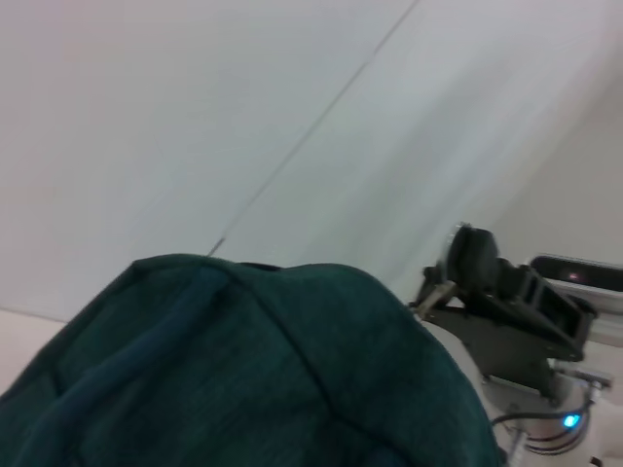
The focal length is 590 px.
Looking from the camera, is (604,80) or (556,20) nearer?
(556,20)

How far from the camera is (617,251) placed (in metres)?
1.580

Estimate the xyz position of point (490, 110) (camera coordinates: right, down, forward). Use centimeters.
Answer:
(32.5, -22.2, 105.2)

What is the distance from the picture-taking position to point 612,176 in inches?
63.35

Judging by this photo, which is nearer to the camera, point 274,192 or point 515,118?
point 274,192

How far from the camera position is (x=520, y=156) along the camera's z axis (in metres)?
1.388

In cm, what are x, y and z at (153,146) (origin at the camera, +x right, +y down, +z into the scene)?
(-13.1, -7.7, 51.1)

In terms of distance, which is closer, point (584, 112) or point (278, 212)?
point (278, 212)

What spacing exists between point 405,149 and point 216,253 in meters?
0.362

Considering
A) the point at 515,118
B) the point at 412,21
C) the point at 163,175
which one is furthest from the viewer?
the point at 515,118

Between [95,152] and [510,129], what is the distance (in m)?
0.946

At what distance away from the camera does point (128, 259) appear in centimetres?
58.0

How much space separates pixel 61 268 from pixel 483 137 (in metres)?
0.834

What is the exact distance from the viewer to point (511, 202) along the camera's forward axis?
1.637m

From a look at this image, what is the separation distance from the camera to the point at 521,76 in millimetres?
1056

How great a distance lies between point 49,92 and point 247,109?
20.1 centimetres

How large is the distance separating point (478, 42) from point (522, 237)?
916 millimetres

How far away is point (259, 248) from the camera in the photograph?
0.755m

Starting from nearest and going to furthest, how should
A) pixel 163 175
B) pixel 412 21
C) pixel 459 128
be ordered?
pixel 163 175 < pixel 412 21 < pixel 459 128

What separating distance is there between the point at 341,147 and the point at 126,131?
1.078ft

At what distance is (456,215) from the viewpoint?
4.266 ft

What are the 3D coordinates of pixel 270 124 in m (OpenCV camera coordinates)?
(-0.036, -0.116, 0.611)

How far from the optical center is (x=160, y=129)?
505 mm
